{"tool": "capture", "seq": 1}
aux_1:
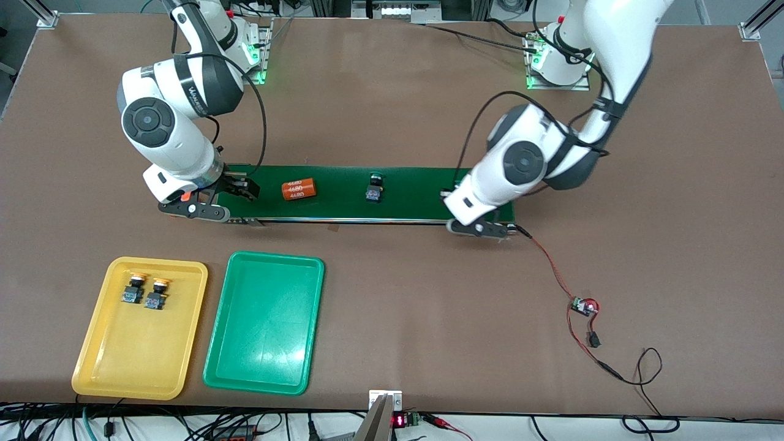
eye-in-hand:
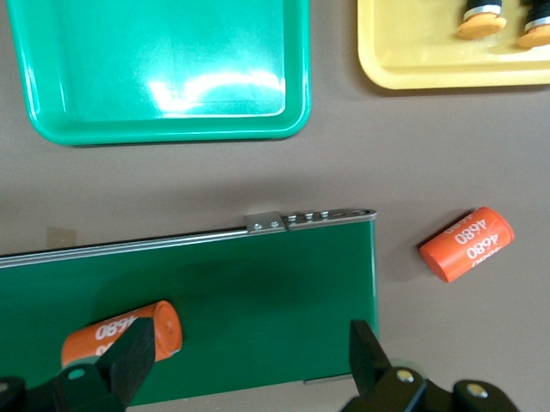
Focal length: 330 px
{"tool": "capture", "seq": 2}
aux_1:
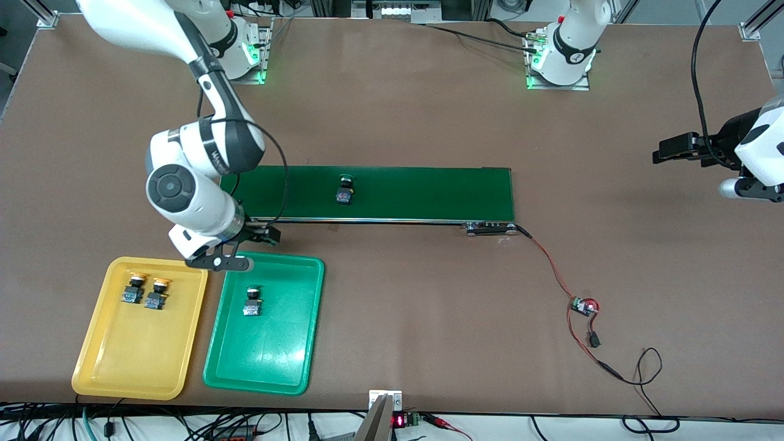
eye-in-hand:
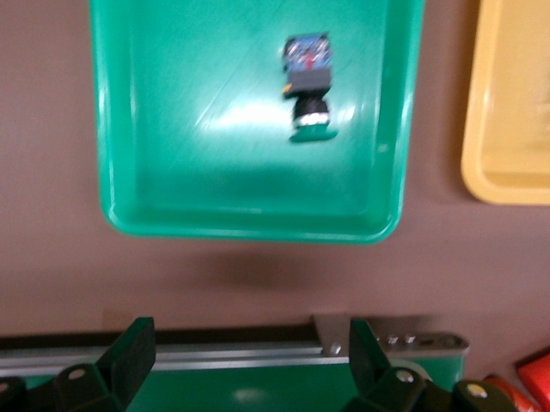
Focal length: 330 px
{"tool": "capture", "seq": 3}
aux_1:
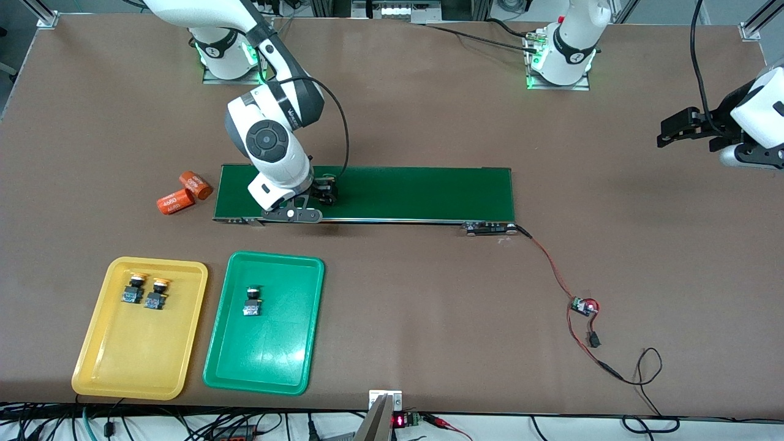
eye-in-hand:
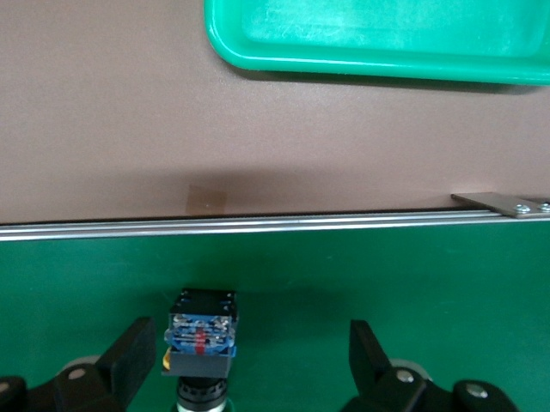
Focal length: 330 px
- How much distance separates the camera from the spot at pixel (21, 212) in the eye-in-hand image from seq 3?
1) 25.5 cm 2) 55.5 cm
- 1)
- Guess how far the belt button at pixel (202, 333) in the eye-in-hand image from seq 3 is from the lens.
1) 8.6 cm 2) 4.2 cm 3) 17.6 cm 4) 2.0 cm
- 3)
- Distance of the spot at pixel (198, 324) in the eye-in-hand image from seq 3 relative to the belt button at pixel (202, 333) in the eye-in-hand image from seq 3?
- 0.6 cm
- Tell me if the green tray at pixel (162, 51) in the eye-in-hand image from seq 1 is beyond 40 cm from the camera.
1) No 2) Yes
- 1)
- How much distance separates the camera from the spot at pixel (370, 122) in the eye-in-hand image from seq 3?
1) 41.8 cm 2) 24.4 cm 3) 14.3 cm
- 2)
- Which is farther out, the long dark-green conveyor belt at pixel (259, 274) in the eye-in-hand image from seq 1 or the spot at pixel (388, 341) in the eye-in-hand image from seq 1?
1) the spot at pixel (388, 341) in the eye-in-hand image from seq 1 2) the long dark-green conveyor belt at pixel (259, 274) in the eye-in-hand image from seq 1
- 1)
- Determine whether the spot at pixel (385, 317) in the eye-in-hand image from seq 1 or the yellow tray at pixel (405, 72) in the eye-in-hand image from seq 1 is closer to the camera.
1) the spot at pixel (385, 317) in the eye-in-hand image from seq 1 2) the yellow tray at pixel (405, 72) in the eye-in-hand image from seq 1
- 2)
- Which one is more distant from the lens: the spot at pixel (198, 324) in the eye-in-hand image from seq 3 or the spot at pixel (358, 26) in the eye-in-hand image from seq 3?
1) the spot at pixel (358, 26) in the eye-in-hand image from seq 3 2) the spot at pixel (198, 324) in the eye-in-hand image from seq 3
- 1)
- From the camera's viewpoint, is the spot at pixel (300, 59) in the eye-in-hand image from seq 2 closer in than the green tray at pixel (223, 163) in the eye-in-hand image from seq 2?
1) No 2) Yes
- 2)
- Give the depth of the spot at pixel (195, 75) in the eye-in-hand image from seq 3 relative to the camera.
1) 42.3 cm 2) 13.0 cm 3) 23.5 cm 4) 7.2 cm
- 3)
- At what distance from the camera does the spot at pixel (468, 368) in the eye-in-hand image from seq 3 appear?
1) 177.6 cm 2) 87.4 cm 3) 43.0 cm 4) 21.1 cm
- 4)
